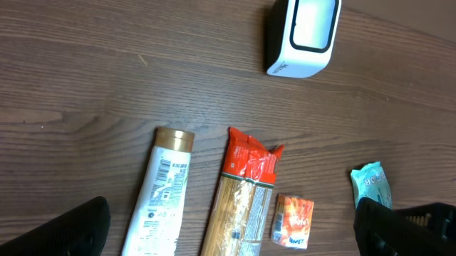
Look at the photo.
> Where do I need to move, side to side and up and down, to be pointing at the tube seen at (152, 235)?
Lining up the fingers on the tube seen at (152, 235) means moving them 9.4 centimetres left and 17.2 centimetres down.
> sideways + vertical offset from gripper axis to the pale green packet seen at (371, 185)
Aligning the claw with the pale green packet seen at (371, 185) in the end effector's frame takes 27.5 centimetres right and 22.1 centimetres down.
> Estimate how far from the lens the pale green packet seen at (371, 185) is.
The pale green packet seen at (371, 185) is at a depth of 44.2 centimetres.
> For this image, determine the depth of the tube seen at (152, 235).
The distance between the lens and the tube seen at (152, 235) is 28.5 centimetres.
